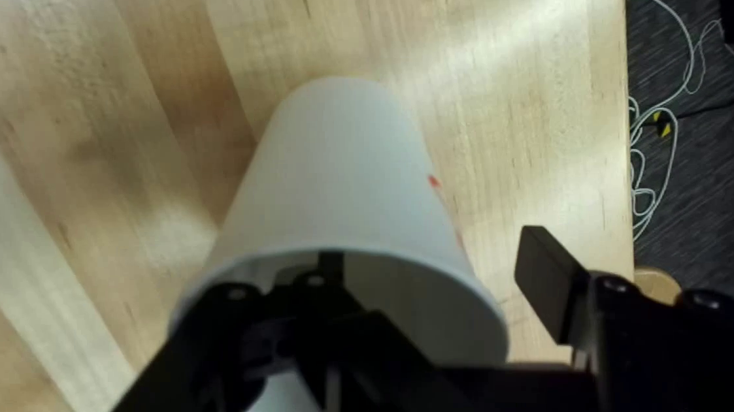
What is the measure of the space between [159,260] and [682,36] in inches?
75.42

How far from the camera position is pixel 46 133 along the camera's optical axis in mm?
155

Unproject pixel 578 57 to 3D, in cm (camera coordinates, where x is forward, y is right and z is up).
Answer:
(22.1, 9.6, 6.8)

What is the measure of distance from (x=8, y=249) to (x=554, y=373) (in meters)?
0.175

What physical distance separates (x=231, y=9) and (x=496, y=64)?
0.366 ft

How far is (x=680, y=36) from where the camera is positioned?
1619 millimetres

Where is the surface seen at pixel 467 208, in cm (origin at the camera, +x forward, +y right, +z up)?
(22.8, 4.7, -0.1)

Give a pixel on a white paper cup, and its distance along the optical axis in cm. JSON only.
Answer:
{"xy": [334, 159], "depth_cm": 12.9}

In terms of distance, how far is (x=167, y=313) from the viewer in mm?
191

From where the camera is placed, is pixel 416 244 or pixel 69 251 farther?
pixel 69 251

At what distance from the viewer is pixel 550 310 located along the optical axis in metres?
0.144

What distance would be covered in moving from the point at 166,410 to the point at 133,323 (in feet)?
0.410

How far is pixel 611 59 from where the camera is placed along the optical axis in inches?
9.00

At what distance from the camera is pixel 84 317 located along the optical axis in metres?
0.180

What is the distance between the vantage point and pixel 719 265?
7.007 ft

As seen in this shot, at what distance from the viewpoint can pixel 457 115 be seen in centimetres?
20.8

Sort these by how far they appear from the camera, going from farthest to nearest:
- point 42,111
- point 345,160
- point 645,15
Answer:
point 645,15, point 42,111, point 345,160

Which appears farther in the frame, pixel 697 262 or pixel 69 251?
pixel 697 262
